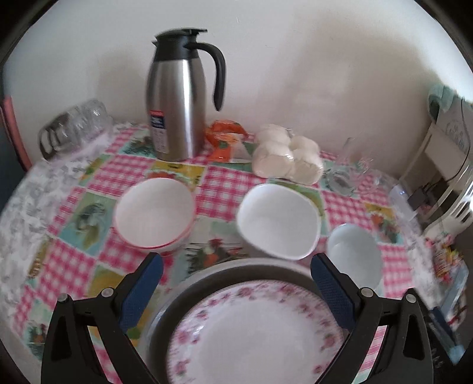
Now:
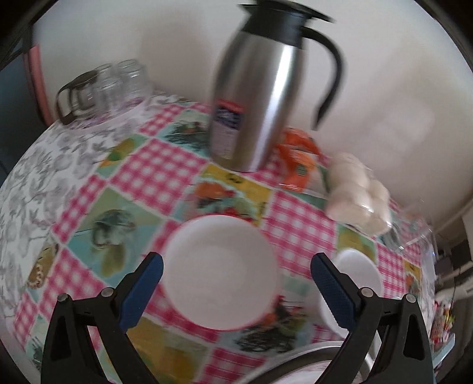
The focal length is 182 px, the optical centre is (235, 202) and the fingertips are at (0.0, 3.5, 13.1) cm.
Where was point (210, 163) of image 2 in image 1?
[156, 160]
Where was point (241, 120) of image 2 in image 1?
[164, 120]
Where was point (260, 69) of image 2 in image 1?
[170, 83]
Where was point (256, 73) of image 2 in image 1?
[168, 86]
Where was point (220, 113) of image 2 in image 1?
[152, 120]
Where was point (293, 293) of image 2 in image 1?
[229, 236]
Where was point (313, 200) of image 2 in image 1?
[242, 166]
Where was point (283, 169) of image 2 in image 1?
[212, 150]
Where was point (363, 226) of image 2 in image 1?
[295, 175]
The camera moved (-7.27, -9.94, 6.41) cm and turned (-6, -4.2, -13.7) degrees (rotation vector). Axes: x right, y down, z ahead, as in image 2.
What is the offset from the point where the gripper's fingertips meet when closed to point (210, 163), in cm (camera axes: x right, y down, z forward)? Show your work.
Match in image 1: (156, 160)
Lens distortion: too large to triangulate
Estimated depth ≈ 29.9 cm
Right of the camera ≈ -4.3 cm
Down from the camera ≈ -6.6 cm
Offset = (right, down, depth) − fingertips = (-4.3, -6.6, 29.9) − (0.0, 3.5, 13.1) = (-4.3, -10.1, 16.8) cm
If I closed now, would that point be between the fingertips? no
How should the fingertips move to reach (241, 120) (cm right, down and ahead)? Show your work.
Match in image 1: (164, 120)
Lens distortion: too large to triangulate
Estimated depth ≈ 22.0 cm
Right of the camera ≈ 0.8 cm
Down from the camera ≈ -10.8 cm
Offset = (right, down, depth) − fingertips = (0.8, -10.8, 22.0) − (0.0, 3.5, 13.1) = (0.8, -14.3, 8.9) cm
If I closed now, would that point be between the fingertips? no
